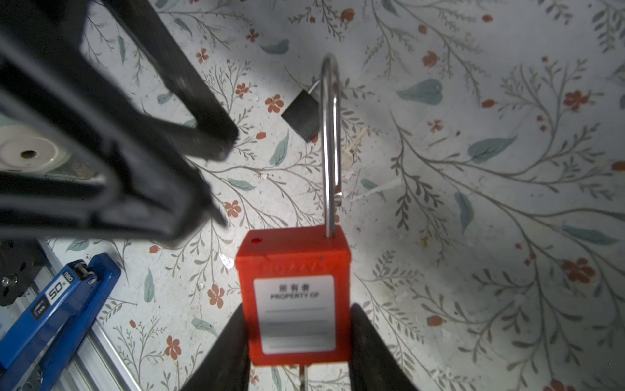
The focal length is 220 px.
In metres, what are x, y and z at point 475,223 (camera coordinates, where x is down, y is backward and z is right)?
(0.022, -0.156, 0.125)

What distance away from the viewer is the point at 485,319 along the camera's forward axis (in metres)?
0.151

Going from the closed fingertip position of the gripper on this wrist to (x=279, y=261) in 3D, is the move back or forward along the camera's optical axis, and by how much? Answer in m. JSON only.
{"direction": "back", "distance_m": 0.024}

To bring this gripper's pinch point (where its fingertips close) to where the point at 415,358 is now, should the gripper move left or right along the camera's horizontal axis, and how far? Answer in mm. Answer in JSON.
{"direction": "right", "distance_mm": 84}

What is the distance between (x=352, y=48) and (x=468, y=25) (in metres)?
0.087

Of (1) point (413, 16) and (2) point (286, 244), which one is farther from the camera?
(1) point (413, 16)

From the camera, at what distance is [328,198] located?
7.9cm

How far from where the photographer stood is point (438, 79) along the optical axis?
169 millimetres

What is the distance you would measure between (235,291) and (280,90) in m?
0.172

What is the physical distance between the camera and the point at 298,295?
7.4 centimetres

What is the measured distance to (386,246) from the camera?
168mm

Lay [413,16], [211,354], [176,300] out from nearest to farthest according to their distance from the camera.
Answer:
[211,354] < [413,16] < [176,300]

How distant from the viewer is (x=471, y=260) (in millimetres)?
155

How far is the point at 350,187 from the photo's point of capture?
0.178 metres

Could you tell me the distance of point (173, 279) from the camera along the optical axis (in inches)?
8.17

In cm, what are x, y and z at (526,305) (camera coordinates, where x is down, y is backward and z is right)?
(7.2, -14.7, 15.1)

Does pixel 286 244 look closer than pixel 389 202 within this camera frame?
Yes

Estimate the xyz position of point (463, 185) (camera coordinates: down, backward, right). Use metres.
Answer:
(-0.003, -0.160, 0.119)

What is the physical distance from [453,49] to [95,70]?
21.7cm

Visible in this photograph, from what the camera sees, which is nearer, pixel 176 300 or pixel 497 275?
pixel 497 275

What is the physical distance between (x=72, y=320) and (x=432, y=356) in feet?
1.068

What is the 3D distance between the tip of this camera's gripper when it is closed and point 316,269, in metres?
0.036

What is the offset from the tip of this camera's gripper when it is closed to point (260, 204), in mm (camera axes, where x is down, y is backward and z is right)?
(-39, -99, -35)

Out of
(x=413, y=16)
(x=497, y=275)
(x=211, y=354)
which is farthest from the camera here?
(x=413, y=16)

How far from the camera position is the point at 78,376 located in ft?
0.739

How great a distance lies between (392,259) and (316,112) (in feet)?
0.403

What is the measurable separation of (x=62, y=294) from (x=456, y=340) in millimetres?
318
